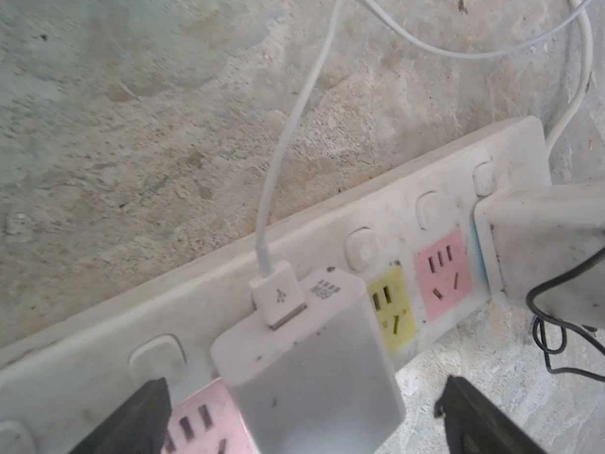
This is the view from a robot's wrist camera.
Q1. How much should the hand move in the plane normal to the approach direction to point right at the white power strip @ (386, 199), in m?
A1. right 0.033; up 0.026

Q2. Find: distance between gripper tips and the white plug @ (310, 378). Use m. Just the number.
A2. 0.005

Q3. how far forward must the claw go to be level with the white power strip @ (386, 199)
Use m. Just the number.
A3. 0.062

